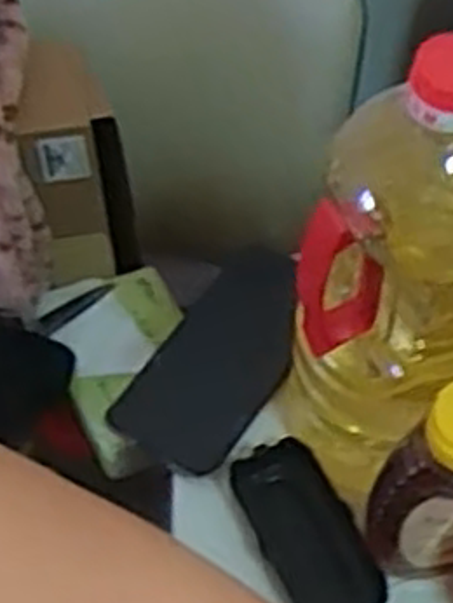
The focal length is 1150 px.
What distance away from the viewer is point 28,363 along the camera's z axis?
31.90 inches

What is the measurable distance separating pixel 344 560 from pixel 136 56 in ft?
1.407

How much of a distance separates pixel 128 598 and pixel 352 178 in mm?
229

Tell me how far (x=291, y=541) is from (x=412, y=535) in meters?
0.084

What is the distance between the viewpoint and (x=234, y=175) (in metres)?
0.921

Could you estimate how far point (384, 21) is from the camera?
0.949 meters

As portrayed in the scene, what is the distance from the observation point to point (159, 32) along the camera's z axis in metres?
0.848

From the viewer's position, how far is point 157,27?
84.6cm

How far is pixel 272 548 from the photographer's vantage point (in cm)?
63.4

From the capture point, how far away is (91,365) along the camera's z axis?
2.707 feet

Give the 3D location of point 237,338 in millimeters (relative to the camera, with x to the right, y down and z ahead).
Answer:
(7, 23, 688)

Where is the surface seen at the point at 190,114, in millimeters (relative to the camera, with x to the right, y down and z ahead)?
(-28, -144, 896)

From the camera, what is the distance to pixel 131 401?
0.681 m

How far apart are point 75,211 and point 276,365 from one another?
8.72 inches

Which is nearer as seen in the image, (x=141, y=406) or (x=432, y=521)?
(x=432, y=521)

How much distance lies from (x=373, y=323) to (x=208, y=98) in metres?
0.362

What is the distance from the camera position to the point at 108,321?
0.827m

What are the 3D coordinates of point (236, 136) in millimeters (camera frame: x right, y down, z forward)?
(7, -127, 897)

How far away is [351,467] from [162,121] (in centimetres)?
37.2
